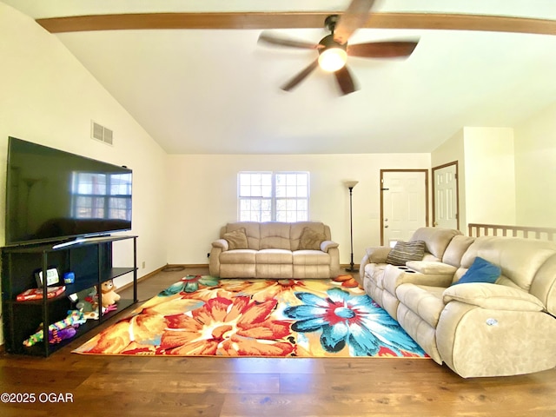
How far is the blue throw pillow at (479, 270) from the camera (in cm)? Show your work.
Opposite edges: (452, 283), (496, 282)
Actual size ≈ 34.8 cm
Size in pixels = √((496 - 452)² + (283 - 282)²) = 44 px
Focal length ≈ 230 px
Depth = focal length × actual size / size in pixels = 230 × 34.8 / 44 = 181.9 cm
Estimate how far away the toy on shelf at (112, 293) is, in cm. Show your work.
Opposite edges: (107, 280), (107, 307)
Actual size ≈ 30.1 cm
Size in pixels = 307 - 280 = 27 px
Depth = focal length × actual size / size in pixels = 230 × 30.1 / 27 = 256.4 cm
